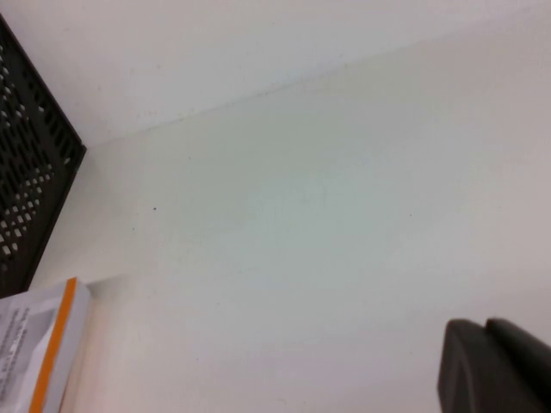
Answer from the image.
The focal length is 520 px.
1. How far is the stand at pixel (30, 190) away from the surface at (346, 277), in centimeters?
31.0 centimeters
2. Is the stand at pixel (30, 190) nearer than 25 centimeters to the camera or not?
no
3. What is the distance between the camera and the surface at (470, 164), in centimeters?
38.8 centimeters
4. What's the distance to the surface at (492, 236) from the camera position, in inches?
13.1 inches
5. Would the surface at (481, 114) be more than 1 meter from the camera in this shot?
no
